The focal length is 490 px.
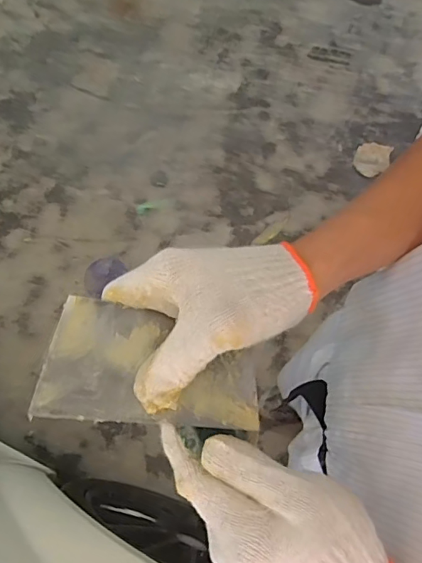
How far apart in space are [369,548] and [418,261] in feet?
0.603

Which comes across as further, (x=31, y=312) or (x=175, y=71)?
(x=175, y=71)

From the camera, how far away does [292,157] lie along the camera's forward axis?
5.463 feet

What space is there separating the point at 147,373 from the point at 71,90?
1.744 metres

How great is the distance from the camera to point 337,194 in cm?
162.6

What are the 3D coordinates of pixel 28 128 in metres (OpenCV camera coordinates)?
(-0.647, -0.541, 1.734)

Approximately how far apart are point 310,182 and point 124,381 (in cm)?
146.0

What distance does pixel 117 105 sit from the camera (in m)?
1.760

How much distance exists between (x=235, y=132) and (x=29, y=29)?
2.921 ft

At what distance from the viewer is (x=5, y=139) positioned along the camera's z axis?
1715 mm

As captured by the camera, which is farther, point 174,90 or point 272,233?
point 174,90

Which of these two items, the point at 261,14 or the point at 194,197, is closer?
the point at 194,197

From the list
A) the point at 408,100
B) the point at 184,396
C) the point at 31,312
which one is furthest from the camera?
the point at 408,100

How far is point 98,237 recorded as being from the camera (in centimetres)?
159.8

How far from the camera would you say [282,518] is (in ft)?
0.884

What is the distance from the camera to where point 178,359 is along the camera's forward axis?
0.282 m

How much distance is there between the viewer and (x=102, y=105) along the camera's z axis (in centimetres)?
175.8

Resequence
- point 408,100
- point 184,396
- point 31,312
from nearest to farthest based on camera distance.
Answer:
point 184,396, point 31,312, point 408,100

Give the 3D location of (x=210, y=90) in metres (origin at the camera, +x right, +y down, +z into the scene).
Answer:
(-0.001, -0.697, 1.773)

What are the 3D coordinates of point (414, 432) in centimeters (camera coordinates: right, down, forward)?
(13.4, 10.0, 31.8)

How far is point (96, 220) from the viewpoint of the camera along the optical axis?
162.0 cm

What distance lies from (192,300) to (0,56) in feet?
6.296

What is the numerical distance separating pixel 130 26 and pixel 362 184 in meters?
1.057
